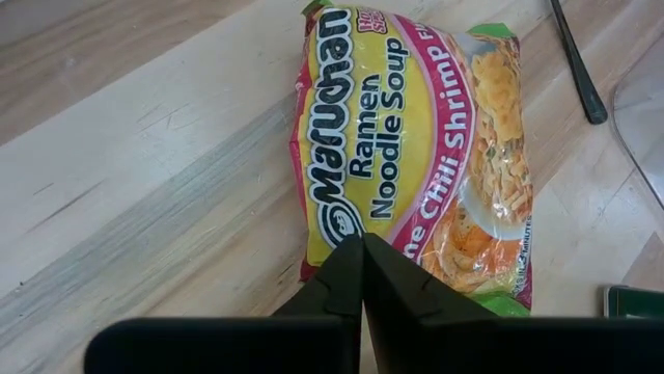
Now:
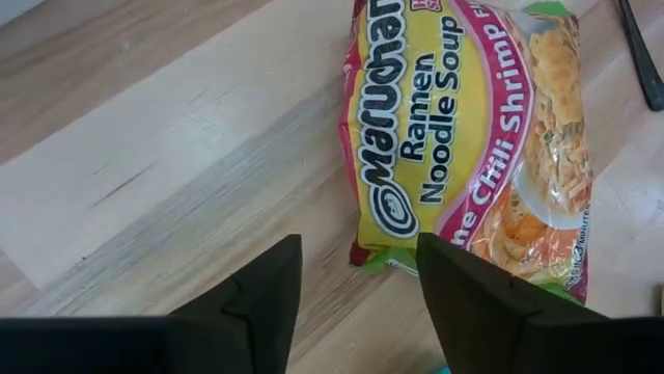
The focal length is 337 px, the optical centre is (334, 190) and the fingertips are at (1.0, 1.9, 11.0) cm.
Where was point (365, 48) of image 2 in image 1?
[315, 67]
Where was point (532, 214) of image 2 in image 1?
[478, 227]
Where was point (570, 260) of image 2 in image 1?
[514, 269]
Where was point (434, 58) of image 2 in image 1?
[379, 79]
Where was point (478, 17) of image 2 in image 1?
[423, 39]
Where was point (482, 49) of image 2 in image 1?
[426, 70]
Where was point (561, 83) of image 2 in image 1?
[502, 102]
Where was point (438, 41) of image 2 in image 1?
[383, 62]
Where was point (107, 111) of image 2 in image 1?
[49, 129]
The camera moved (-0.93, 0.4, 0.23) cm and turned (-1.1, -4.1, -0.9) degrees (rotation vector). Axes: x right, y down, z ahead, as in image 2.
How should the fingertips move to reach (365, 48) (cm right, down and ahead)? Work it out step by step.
In image 1: (315, 67)
Lens distortion: small
With the camera's turn undone = (315, 67) rotated by (1.1, 4.1, 0.9) degrees = (341, 60)
Shift in x = 341 - 365 = -24 px
Pixels from centre = 341 - 334 = 7 px
Depth = (focal length * move right - pixels from centre * move ahead) / shift = (337 * (-0.93) - 7 * 0.23) / (-24) = (-313.41 - 1.61) / (-24) = -315.02 / (-24) = 13.1 cm
Right of the camera = (x - centre x) * depth / focal length = (365 - 334) * 13.1 / 337 = 1.2 cm
Down from the camera = (y - centre y) * depth / focal length = (48 - 190) * 13.1 / 337 = -5.5 cm
Offset = (right, down, depth) - fingertips = (1.2, -5.5, 13.1) - (1.0, 1.9, 11.0) = (0.2, -7.4, 2.1) cm
Between the fingers? no
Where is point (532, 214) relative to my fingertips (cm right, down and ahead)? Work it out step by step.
In image 1: (478, 227)
Lens distortion: small
With the camera's turn undone = (478, 227) rotated by (1.1, 4.1, 0.9) degrees = (507, 224)
Shift in x = 507 - 532 = -25 px
Pixels from centre = 507 - 334 = 173 px
Depth = (focal length * move right - pixels from centre * move ahead) / shift = (337 * (-0.93) - 173 * 0.23) / (-25) = (-313.41 - 39.79) / (-25) = -353.2 / (-25) = 14.1 cm
Right of the camera = (x - centre x) * depth / focal length = (532 - 334) * 14.1 / 337 = 8.3 cm
Down from the camera = (y - centre y) * depth / focal length = (214 - 190) * 14.1 / 337 = 1.0 cm
Offset = (right, down, depth) - fingertips = (8.3, 1.0, 14.1) - (1.0, 1.9, 11.0) = (7.3, -0.9, 3.1) cm
Between the fingers? no
